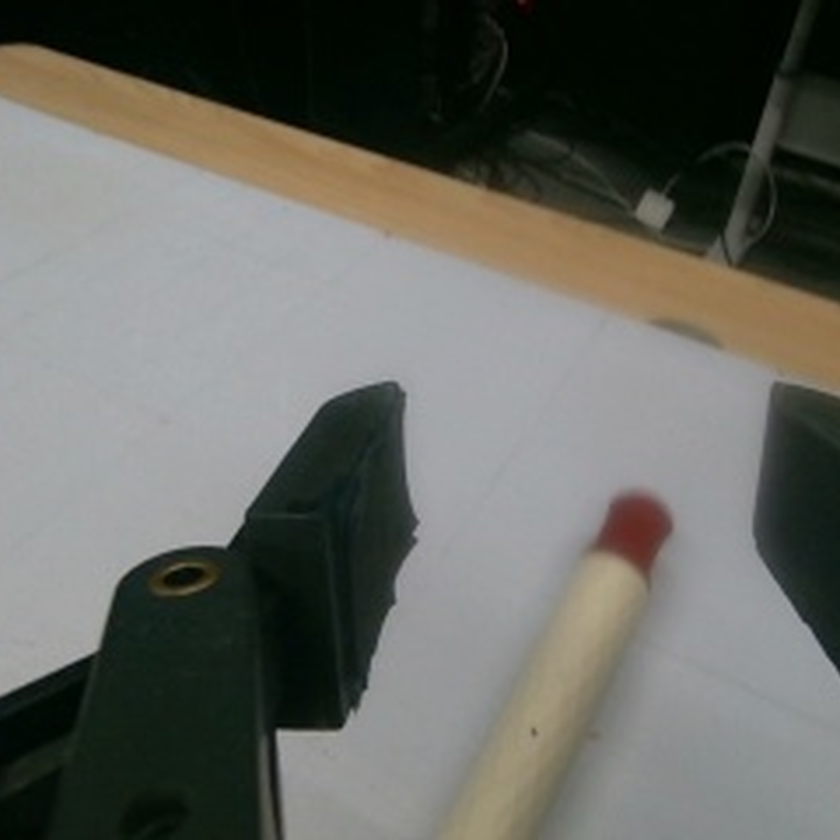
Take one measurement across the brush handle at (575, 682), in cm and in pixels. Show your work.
Physical span ≈ 2.2 cm
Opposite edges: (531, 659), (602, 697)
Apparent span = √((602 − 531)² + (697 − 659)²) = 81 px
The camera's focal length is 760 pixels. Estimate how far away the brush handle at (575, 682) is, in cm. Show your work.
Depth = focal length × physical span / apparent span = 760 × 2.2 / 81 = 20.6 cm
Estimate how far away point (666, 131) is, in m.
1.71
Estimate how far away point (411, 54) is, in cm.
147.4
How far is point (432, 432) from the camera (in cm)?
28.9
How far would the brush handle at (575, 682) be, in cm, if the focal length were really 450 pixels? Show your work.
Depth = focal length × physical span / apparent span = 450 × 2.2 / 81 = 12.2 cm
